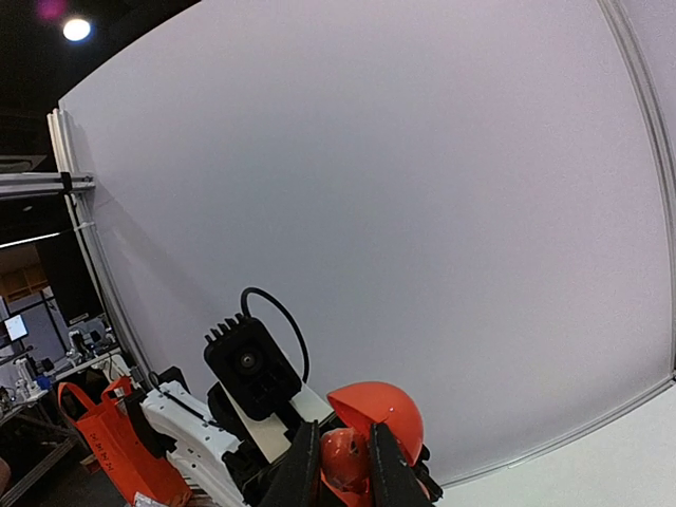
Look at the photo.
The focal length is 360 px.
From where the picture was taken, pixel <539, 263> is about 20.1 inches away.
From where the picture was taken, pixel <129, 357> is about 22.9 inches away.
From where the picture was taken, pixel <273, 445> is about 7.5 inches away.
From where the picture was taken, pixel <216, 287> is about 22.3 inches away.
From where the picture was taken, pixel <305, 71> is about 19.4 inches away.
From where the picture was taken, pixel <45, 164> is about 114.7 inches away.
